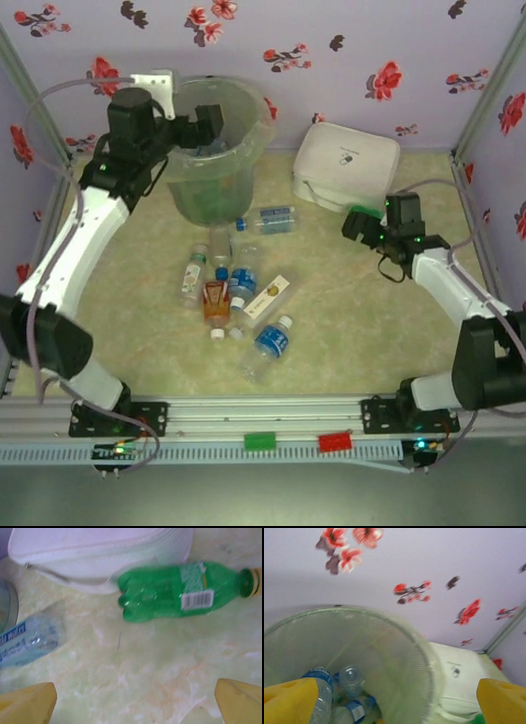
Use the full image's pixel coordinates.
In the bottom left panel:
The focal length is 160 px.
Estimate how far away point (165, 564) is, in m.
0.19
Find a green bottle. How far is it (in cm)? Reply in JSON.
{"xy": [180, 592], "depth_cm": 16.0}
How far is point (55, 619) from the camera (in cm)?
29.1
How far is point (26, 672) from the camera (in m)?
0.29
